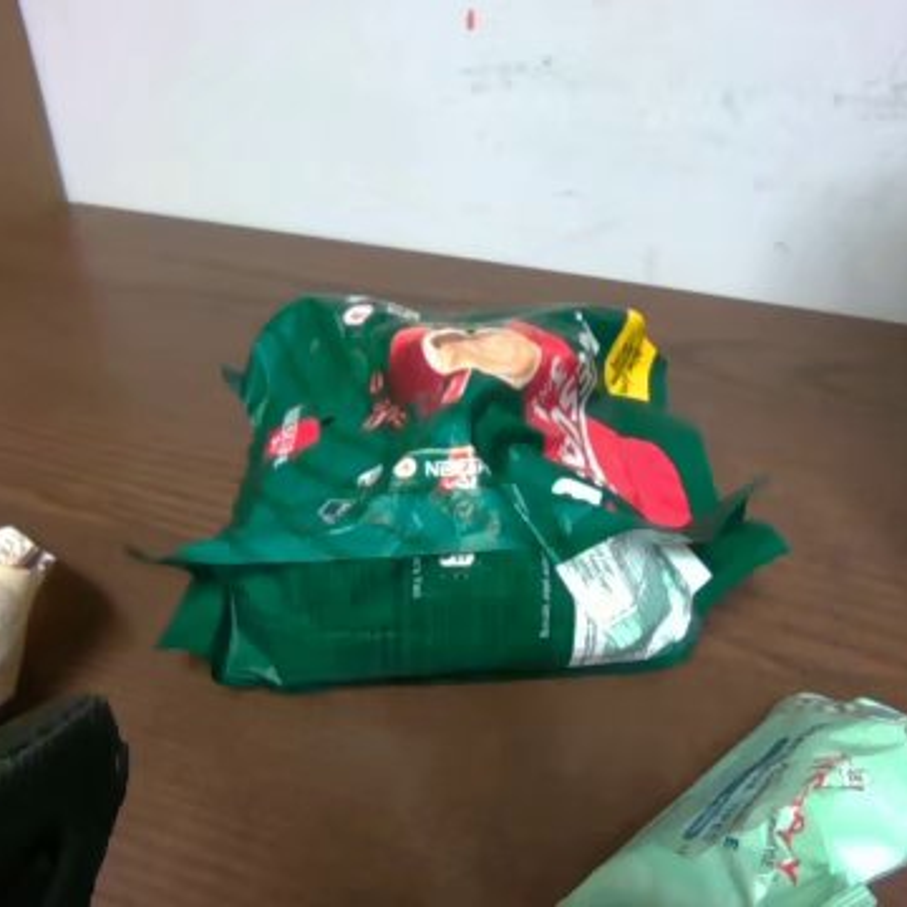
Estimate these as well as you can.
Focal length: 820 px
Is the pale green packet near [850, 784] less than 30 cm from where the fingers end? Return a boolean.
True

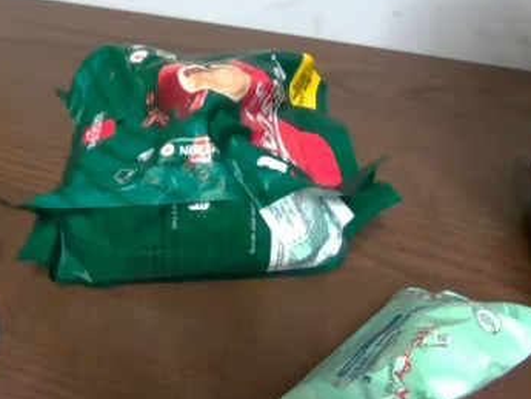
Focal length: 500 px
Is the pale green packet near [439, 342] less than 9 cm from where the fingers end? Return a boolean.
False

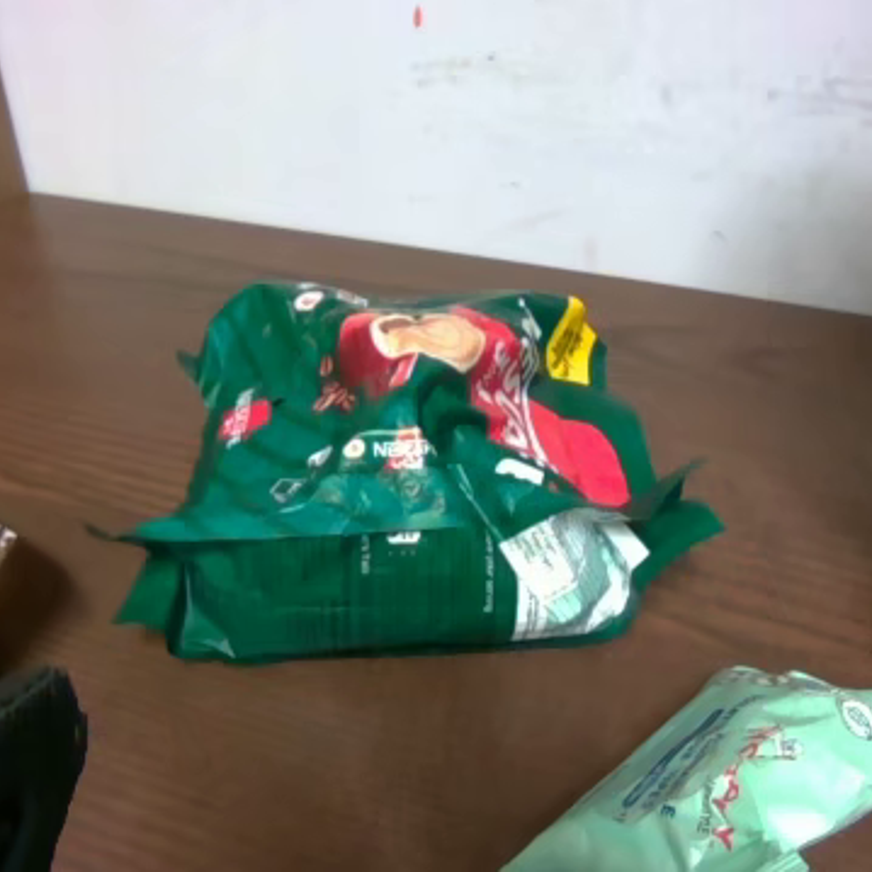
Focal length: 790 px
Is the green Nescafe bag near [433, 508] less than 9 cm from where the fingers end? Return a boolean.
False

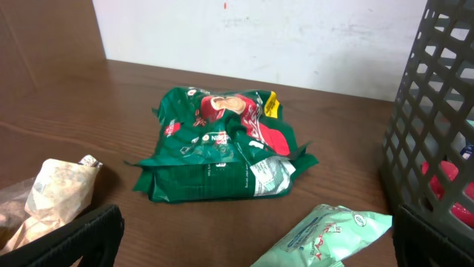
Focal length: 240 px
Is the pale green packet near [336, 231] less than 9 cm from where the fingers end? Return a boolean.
False

